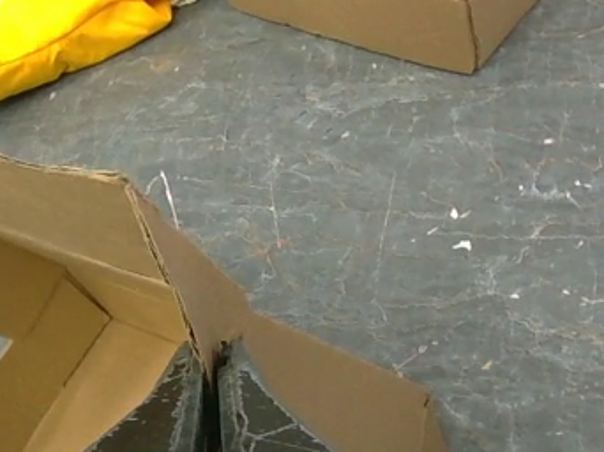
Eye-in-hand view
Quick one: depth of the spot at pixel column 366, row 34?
21.7 inches

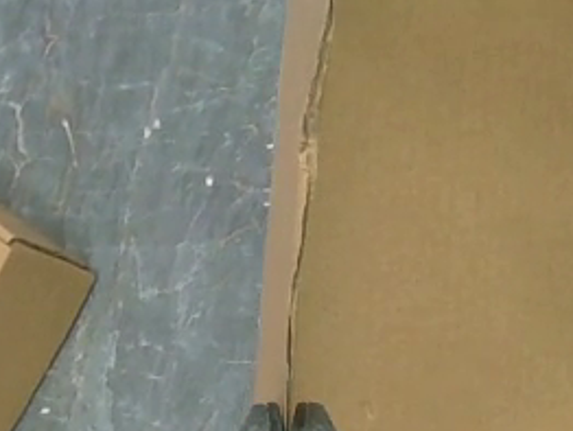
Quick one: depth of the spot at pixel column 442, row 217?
8.0 inches

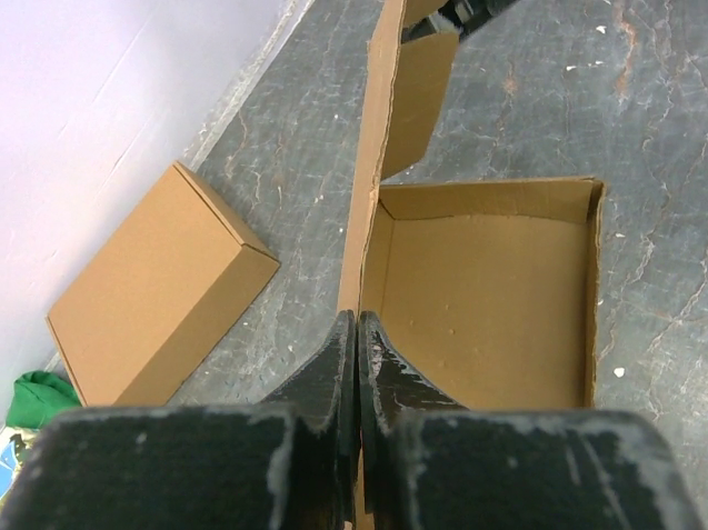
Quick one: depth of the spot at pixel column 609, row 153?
14.8 inches

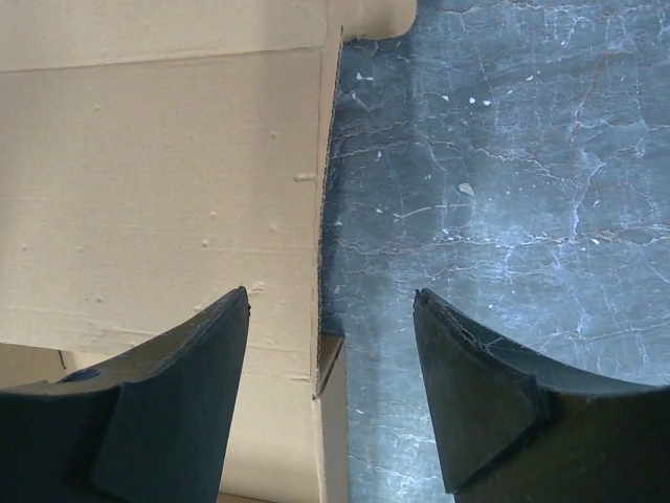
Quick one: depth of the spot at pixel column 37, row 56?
10.2 inches

